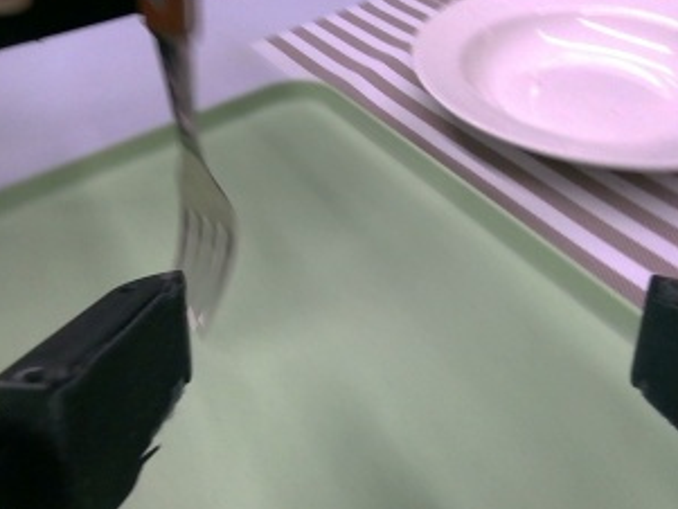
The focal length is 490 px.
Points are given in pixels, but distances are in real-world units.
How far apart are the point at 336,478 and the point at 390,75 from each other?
26.7cm

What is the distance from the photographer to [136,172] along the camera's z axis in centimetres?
28.8

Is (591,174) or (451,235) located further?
(591,174)

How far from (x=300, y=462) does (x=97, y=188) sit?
19.9 centimetres

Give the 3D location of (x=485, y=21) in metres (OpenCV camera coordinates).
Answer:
(0.099, -0.157, 0.324)

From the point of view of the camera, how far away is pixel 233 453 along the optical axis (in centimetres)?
17.2

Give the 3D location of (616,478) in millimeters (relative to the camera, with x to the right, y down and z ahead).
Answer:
(89, 72, 152)

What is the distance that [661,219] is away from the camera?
0.23m

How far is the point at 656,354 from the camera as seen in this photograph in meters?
0.08

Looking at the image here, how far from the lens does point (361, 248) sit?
9.04 inches

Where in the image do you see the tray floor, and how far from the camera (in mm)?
(370, 345), 195 mm

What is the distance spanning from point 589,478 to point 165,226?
215 millimetres

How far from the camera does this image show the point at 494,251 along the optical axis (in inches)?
8.65

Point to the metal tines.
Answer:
(206, 244)

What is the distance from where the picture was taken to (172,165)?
0.29 metres

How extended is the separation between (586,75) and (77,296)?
317 mm

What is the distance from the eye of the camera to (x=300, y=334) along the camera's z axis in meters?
0.20

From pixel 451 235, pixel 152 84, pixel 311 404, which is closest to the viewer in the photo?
pixel 311 404

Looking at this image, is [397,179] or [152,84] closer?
[397,179]
